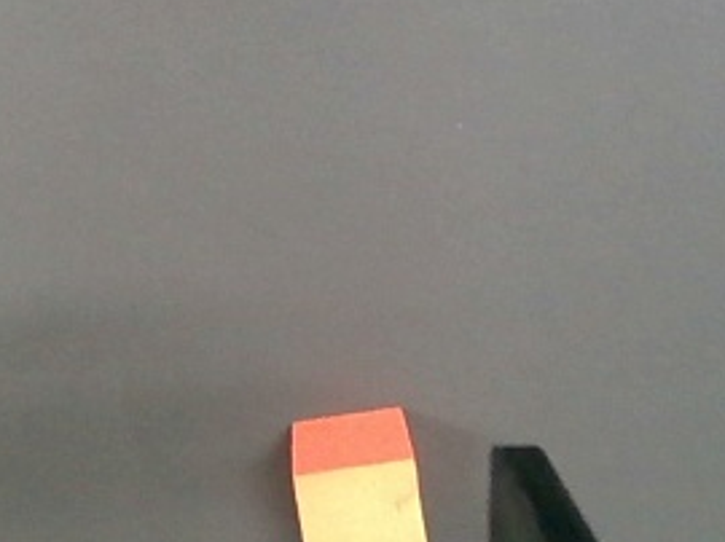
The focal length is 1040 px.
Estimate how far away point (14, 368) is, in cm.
57.0
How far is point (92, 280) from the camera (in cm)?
56.0
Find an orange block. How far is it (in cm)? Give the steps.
Position in the image: (353, 462)
Edges: (300, 508), (416, 490)
Size in the image = sqrt((416 - 300)^2 + (508 - 490)^2) = 117 px
Physical size ≈ 5.8 cm
Depth = focal length * physical size / size in the image = 1040 * 5.8 / 117 = 51.6 cm
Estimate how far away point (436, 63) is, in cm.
53.4
